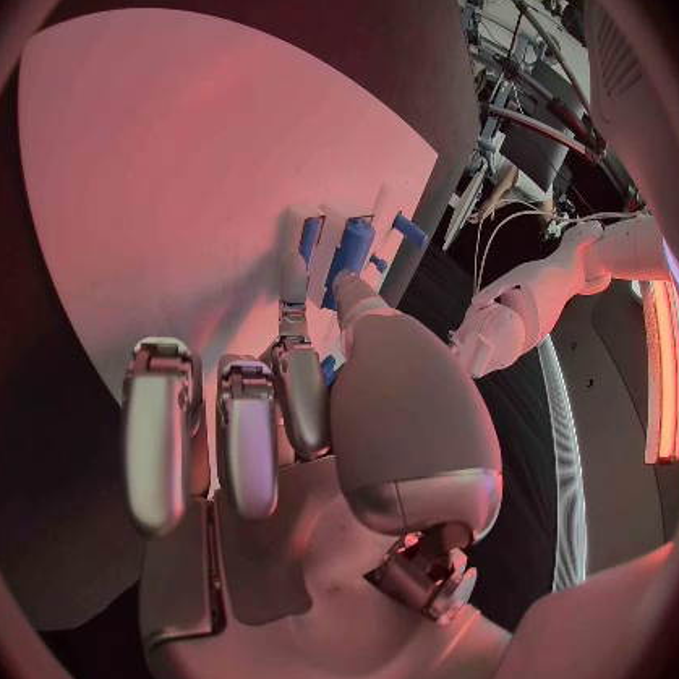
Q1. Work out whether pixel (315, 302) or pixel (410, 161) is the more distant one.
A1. pixel (410, 161)

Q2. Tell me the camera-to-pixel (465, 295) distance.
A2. 187.7 cm

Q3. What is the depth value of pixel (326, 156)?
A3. 11.0 cm

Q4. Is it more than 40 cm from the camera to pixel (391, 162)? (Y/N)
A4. N

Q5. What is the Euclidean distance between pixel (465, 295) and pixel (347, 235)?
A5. 213.1 cm

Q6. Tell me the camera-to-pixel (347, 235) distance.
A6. 13.8 cm

